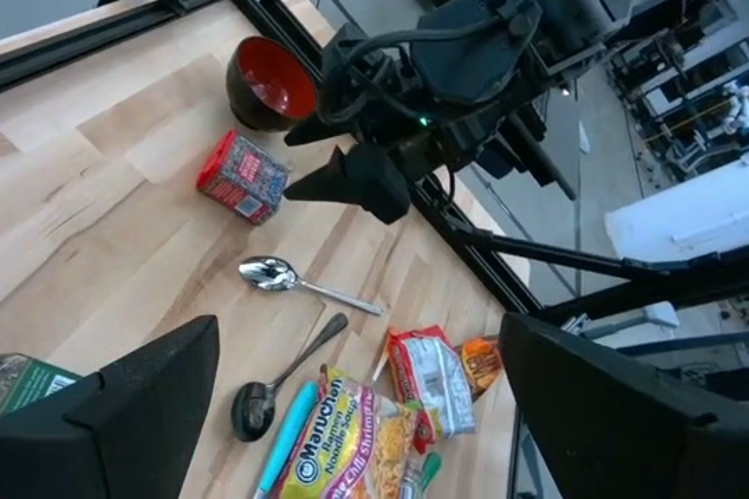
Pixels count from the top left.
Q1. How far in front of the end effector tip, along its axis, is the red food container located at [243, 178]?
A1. 0.357 m

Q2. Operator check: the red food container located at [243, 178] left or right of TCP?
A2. Left

